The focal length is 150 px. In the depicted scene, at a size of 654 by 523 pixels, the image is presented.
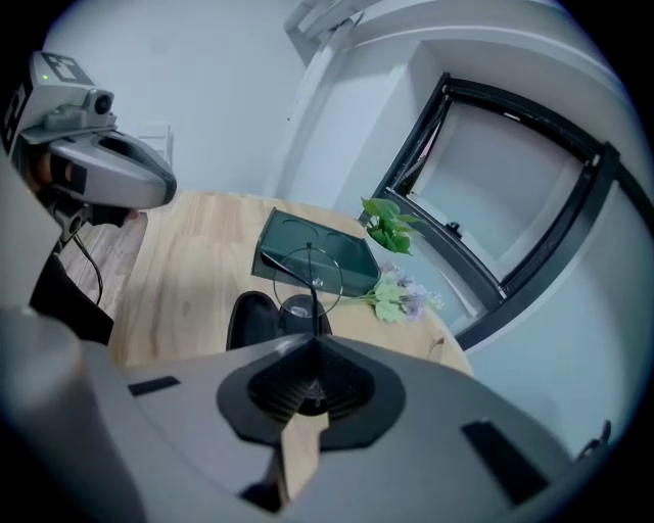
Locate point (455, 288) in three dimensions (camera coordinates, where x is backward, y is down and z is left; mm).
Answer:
(-609, 142, -647)

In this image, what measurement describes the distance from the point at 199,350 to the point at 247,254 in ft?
0.66

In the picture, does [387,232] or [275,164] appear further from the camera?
[275,164]

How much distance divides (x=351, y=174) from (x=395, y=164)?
291 mm

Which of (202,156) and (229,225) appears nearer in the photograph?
(229,225)

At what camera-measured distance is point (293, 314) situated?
0.23 metres

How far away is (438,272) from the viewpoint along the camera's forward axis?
0.68 metres

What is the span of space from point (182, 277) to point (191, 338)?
10.9 centimetres

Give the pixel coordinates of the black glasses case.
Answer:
(251, 319)

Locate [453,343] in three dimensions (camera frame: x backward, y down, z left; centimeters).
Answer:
(-33.7, 24.6, -38.2)

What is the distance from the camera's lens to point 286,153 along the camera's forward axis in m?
1.07

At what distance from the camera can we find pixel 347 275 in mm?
288

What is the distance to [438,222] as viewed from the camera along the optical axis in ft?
2.49

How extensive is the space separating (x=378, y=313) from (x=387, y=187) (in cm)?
82.5

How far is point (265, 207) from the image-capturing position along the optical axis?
47.2 centimetres

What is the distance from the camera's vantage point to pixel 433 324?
1.241 ft

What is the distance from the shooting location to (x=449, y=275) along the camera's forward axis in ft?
2.08

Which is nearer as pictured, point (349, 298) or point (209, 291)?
point (209, 291)
